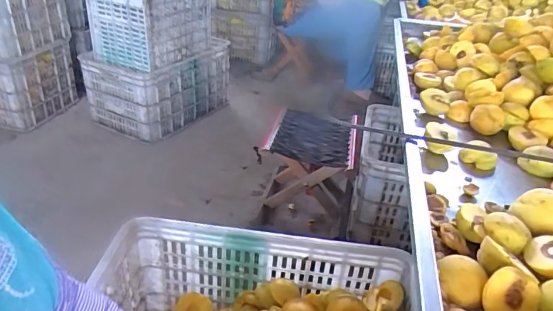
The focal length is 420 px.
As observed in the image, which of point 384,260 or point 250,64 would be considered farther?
point 250,64

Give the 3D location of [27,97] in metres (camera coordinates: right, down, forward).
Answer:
(-0.916, -0.213, 1.517)

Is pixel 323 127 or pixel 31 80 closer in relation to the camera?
pixel 323 127

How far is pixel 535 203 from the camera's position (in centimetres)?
62.4

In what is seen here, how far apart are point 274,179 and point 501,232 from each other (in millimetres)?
855

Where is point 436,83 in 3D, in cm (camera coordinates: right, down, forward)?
(40.7, -18.4, 111.7)

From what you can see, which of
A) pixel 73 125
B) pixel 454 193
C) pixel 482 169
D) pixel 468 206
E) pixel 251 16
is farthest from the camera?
pixel 251 16

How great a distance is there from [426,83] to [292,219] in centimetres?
54.4

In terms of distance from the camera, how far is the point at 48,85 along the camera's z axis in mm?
1633

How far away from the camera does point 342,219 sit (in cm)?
123.3

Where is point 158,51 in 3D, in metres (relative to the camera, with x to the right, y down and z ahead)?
(-0.412, -0.356, 1.454)

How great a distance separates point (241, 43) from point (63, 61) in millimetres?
927

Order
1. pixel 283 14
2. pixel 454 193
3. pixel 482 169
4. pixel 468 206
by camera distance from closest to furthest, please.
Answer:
pixel 468 206 < pixel 454 193 < pixel 482 169 < pixel 283 14

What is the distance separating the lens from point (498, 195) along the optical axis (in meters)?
0.72

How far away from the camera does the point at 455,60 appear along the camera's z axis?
118.5 centimetres

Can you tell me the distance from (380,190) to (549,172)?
0.37 metres

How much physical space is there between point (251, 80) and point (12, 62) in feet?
3.65

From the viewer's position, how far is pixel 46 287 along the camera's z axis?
25.3cm

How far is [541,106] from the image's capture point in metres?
0.92

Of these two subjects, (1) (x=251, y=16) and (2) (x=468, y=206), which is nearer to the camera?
(2) (x=468, y=206)

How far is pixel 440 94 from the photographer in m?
0.98

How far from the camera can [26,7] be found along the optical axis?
1.43 m

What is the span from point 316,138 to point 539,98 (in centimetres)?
52.7
